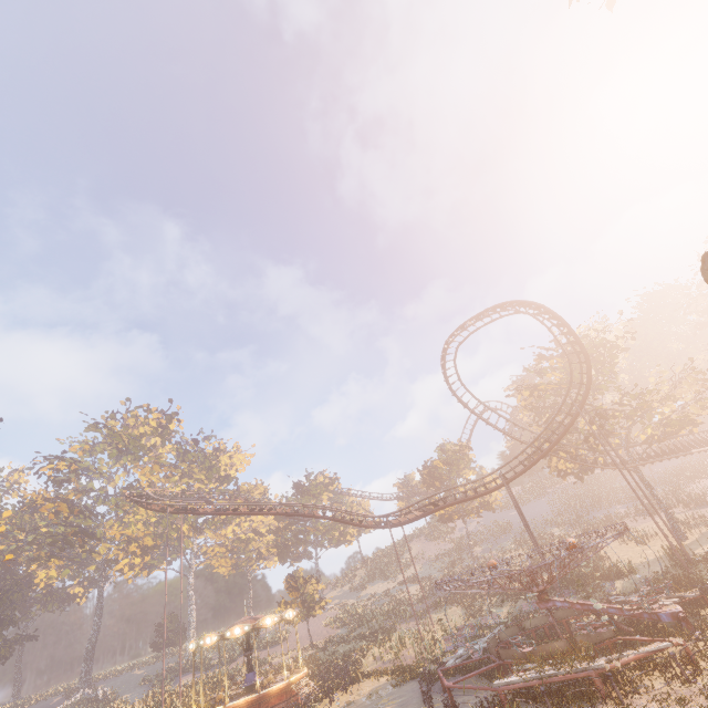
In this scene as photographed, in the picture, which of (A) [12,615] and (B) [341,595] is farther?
(B) [341,595]

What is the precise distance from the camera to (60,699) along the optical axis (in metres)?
49.8

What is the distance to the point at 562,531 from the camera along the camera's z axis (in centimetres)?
4625

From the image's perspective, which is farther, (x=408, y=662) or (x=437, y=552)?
(x=437, y=552)

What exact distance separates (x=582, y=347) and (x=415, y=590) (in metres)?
37.9

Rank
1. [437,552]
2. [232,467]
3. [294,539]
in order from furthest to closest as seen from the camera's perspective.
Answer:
[232,467]
[437,552]
[294,539]

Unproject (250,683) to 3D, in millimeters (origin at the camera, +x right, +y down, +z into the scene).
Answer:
(-7168, 22806, 24531)

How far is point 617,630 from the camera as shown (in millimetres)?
15977

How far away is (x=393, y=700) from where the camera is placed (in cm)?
1788

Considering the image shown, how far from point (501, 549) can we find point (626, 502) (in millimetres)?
17782

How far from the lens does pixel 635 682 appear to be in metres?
10.7

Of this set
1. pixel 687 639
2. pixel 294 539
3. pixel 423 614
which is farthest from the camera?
pixel 294 539

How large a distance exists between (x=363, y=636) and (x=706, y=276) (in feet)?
138

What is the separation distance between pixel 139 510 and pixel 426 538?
52443 mm

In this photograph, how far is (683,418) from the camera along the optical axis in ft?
107

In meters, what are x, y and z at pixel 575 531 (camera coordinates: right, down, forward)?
(26.51, 21.22, 42.31)

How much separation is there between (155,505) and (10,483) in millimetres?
53116

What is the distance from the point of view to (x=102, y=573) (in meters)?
53.7

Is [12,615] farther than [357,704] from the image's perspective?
Yes

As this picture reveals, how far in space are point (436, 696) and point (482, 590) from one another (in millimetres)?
5048

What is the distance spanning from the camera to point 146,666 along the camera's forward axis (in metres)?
54.8

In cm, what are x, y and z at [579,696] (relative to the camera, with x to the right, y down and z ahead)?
(716, 1089, 1126)

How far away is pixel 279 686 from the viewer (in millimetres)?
22766
